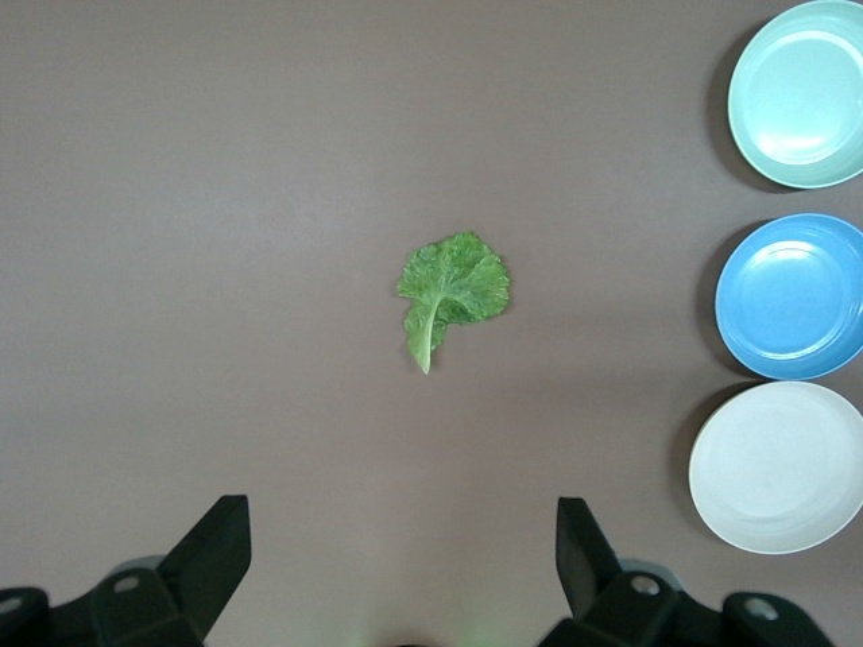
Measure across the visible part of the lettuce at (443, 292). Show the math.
Real span ≈ 13.9 cm
Edge pixels: (404, 326), (492, 252)
Span in pixels = sqrt((492 - 404)^2 + (326 - 252)^2) = 115 px
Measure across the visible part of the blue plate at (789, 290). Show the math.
Real span ≈ 19.4 cm
Edge pixels: (789, 216), (789, 379)
Span in pixels = 379 - 216 = 163 px
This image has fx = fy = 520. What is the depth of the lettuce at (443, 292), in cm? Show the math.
Distance = focal length * real span / span in pixels = 520 * 13.9 / 115 = 62.9 cm
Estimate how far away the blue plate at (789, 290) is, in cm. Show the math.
Distance = focal length * real span / span in pixels = 520 * 19.4 / 163 = 61.9 cm
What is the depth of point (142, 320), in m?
0.650
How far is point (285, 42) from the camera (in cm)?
60.0
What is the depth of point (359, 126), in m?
0.612
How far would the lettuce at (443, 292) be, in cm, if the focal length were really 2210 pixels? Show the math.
Distance = focal length * real span / span in pixels = 2210 * 13.9 / 115 = 267.1 cm
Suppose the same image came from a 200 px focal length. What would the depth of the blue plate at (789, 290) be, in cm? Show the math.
Distance = focal length * real span / span in pixels = 200 * 19.4 / 163 = 23.8 cm
